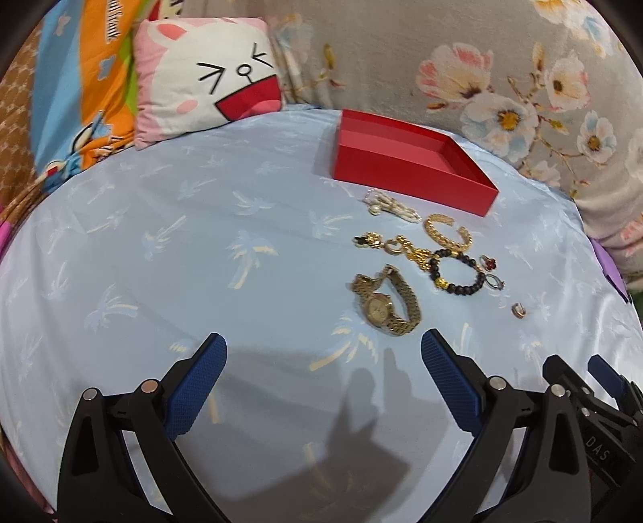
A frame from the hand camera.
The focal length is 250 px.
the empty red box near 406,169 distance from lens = 284 mm
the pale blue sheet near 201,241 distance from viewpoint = 191 mm
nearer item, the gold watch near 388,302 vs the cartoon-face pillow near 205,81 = The gold watch
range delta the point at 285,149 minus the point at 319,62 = -114 mm
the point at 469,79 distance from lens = 387 mm
